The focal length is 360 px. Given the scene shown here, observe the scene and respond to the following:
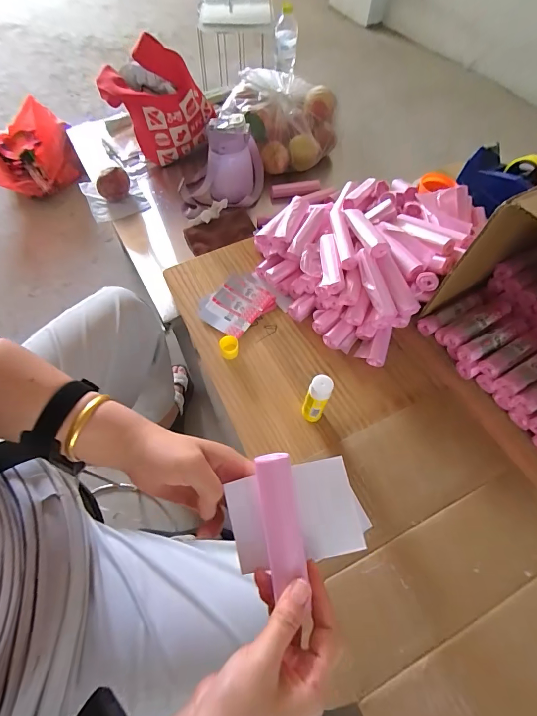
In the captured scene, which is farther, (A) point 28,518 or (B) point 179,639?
(B) point 179,639

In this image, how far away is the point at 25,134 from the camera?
1.688 metres

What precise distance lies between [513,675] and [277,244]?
24.95 inches

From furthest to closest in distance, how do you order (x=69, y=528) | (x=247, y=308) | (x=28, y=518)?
(x=247, y=308) > (x=69, y=528) > (x=28, y=518)

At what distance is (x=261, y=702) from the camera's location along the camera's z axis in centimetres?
26.2

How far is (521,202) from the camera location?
39.0 cm

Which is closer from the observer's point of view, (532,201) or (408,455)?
(532,201)

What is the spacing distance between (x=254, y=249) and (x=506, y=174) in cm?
52.1

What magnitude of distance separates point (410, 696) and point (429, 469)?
0.240 m

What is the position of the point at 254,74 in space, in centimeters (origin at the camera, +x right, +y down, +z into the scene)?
(-3.7, -73.5, 87.2)

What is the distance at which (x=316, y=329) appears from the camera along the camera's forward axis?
0.610 m

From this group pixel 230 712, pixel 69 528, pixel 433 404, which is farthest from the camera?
pixel 433 404

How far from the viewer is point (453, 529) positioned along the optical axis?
1.605 feet

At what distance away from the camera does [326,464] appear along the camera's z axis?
0.332 metres

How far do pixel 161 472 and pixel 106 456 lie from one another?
68mm

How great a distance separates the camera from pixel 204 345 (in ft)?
1.975

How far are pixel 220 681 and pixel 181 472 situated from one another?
0.459ft

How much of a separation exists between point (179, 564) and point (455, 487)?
378mm

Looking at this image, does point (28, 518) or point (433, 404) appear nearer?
point (28, 518)

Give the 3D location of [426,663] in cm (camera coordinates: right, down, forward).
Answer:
(17.0, 32.7, 42.8)

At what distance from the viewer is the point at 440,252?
1.788 ft

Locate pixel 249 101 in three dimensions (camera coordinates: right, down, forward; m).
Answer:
(-0.048, -0.638, 0.842)

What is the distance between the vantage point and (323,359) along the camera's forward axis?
0.602 m
